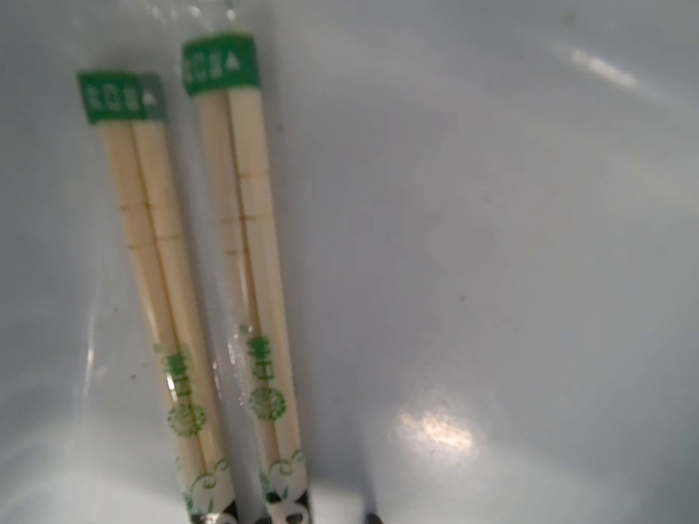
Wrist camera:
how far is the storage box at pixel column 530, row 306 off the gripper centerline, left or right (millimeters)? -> right: 40
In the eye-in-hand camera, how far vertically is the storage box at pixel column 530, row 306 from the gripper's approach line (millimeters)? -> up: 59
